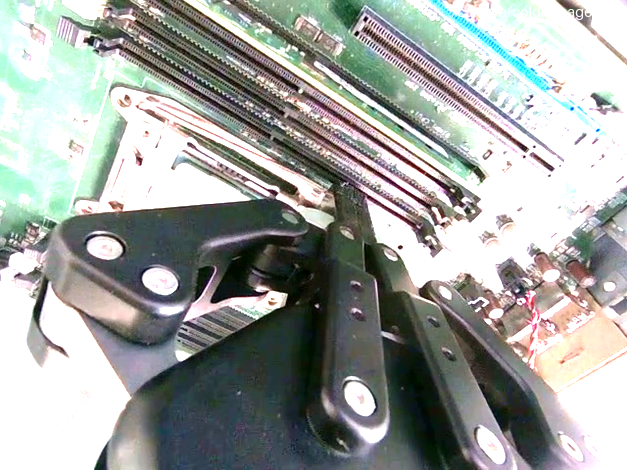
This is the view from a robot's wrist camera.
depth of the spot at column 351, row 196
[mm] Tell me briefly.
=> Roughly 146 millimeters from the viewpoint.
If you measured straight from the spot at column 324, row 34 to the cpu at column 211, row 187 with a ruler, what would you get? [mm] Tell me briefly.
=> Looks like 70 millimeters.
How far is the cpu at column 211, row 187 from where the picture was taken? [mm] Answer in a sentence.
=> It's roughly 152 millimeters from the lens.
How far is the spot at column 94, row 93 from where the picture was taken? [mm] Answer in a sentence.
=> I'd estimate 143 millimeters.
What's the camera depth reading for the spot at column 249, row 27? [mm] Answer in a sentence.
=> The depth is 126 millimeters.
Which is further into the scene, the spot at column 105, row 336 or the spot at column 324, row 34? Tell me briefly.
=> Farther: the spot at column 324, row 34
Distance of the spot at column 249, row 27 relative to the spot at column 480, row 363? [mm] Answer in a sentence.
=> It's about 123 millimeters.
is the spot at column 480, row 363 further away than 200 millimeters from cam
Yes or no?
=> No
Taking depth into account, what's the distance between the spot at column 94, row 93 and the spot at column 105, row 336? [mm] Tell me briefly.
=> Looks like 111 millimeters.
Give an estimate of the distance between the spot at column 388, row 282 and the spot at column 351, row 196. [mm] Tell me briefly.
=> Close to 46 millimeters.
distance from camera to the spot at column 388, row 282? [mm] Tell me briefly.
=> Roughly 110 millimeters from the viewpoint.
